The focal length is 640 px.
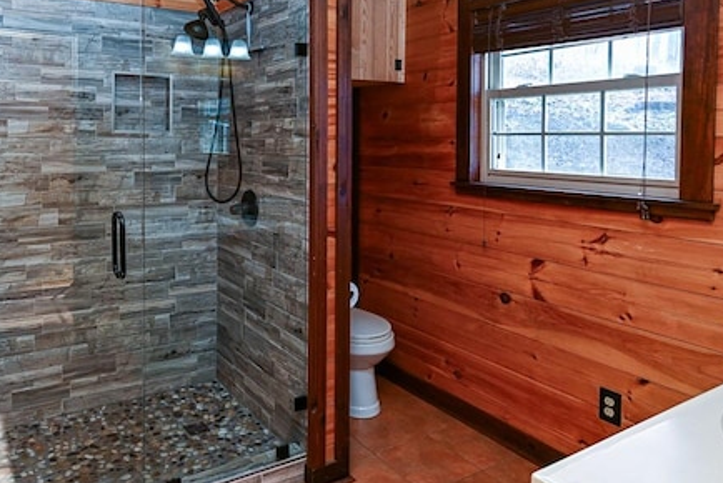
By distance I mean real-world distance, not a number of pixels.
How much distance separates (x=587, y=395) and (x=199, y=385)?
1914 mm

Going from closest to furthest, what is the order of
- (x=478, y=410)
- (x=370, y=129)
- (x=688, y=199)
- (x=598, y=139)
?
(x=688, y=199)
(x=598, y=139)
(x=478, y=410)
(x=370, y=129)

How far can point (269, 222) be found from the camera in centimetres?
293

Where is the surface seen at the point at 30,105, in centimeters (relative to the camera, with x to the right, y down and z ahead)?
(-154, -63, 289)

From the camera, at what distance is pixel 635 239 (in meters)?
2.38

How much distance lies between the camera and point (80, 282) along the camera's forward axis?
3.08 m

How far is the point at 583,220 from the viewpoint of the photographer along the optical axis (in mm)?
2559

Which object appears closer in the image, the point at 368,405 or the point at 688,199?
the point at 688,199

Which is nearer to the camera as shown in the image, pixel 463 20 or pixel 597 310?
pixel 597 310

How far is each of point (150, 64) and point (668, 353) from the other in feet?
8.39

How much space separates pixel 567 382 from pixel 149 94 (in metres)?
2.31

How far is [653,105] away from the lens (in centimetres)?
237

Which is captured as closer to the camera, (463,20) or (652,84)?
(652,84)

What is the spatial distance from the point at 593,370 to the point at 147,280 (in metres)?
2.19

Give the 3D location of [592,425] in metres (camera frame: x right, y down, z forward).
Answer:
(0.89, 0.72, 2.56)

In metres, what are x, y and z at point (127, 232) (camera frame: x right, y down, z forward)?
(-1.19, -0.05, 3.19)

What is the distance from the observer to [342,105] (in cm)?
247

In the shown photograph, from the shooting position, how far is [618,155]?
253cm

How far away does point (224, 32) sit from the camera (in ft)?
10.1

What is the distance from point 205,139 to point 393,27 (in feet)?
3.71

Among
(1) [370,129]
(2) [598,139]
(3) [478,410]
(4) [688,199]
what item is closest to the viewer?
(4) [688,199]

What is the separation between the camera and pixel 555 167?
9.18 feet

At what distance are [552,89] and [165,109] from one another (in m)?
1.79
